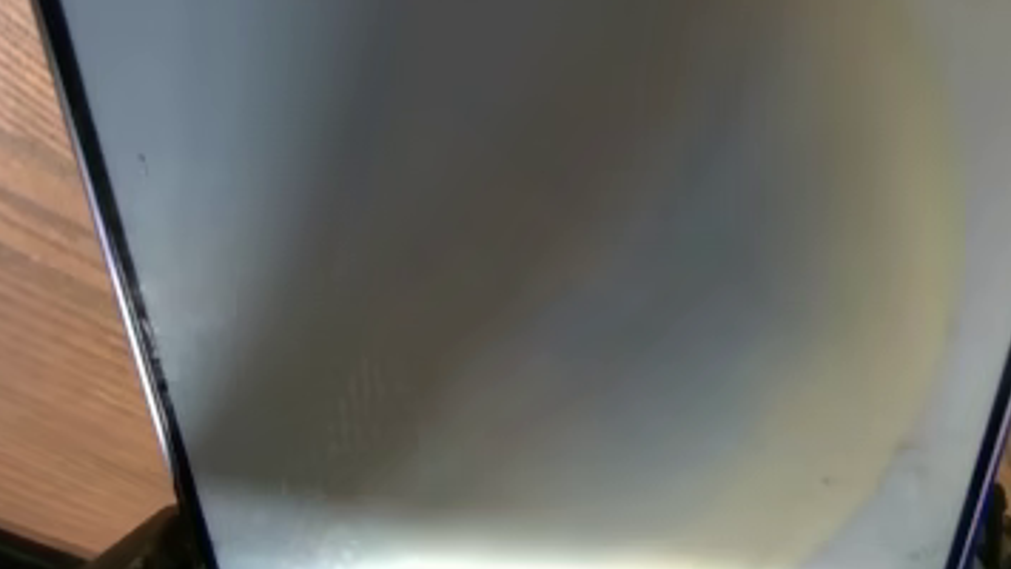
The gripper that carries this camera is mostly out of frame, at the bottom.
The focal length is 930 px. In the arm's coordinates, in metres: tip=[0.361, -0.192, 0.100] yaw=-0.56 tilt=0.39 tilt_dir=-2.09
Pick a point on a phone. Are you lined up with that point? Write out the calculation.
Phone: pixel (585, 24)
Where the gripper would land: (594, 562)
Offset right in the image ~ -0.001 m
Offset up in the image ~ 0.056 m
Image right, in the arm's axes = (cos(yaw), sin(yaw)) = (cos(-0.56), sin(-0.56)) = (0.847, -0.531)
Image up, in the arm's axes = (-sin(yaw), cos(yaw)) = (0.531, 0.847)
Move = offset right * image right + offset up * image up = -0.001 * (0.847, -0.531) + 0.056 * (0.531, 0.847) = (0.029, 0.048) m
Target = tip + move = (0.361, -0.192) + (0.029, 0.048) = (0.390, -0.144) m
Length of the move = sqrt(0.029**2 + 0.048**2) = 0.056 m
Lined up (within 0.02 m)? 0.056 >= 0.02, so no
